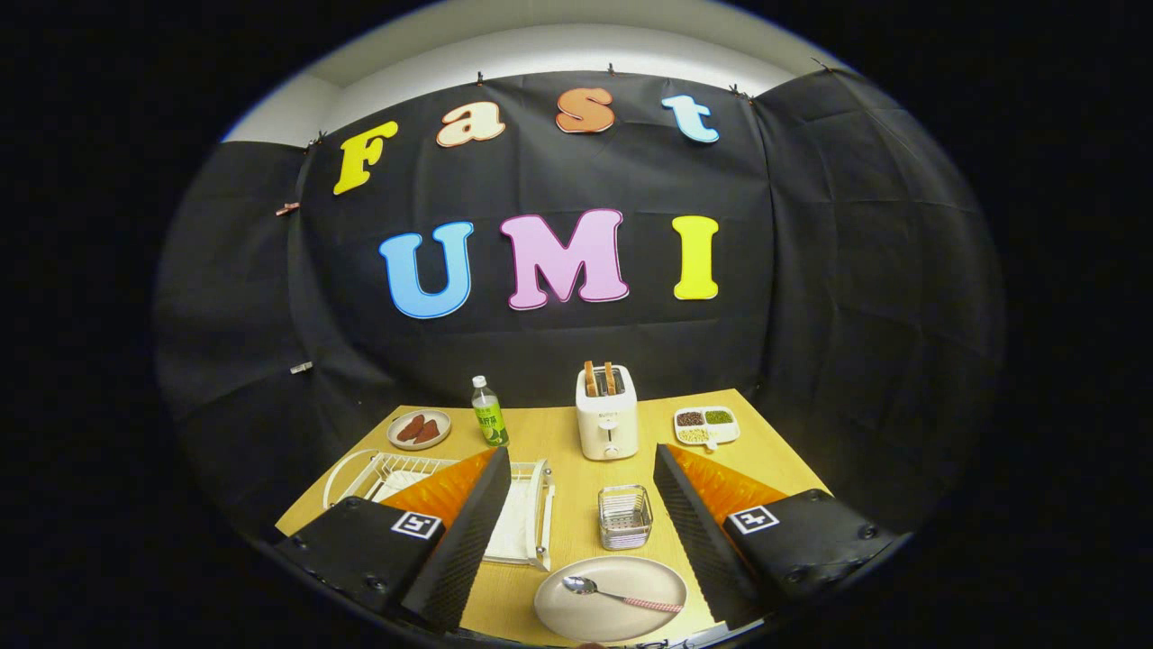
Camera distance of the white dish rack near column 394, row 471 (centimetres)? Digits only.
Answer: 50.3
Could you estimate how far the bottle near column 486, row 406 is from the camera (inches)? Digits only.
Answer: 24.0
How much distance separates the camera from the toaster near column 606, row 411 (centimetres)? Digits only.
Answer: 54.3
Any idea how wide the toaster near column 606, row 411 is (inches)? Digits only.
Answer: 4.6
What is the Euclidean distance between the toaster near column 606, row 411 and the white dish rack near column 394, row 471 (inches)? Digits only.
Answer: 20.4
